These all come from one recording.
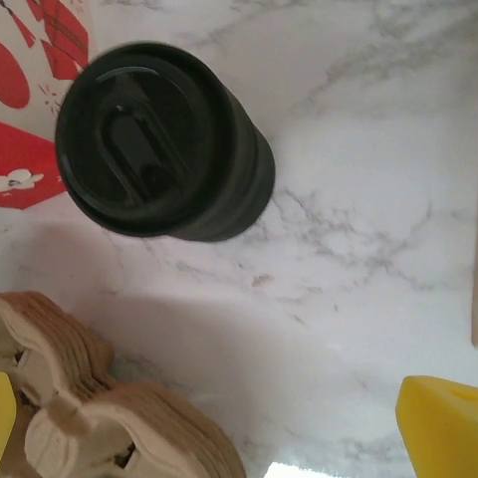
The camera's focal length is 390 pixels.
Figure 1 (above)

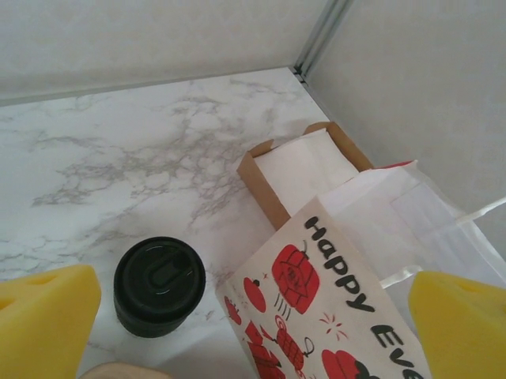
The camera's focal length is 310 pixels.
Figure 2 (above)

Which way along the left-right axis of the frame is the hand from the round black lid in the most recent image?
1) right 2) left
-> 1
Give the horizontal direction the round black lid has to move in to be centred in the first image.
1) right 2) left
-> 1
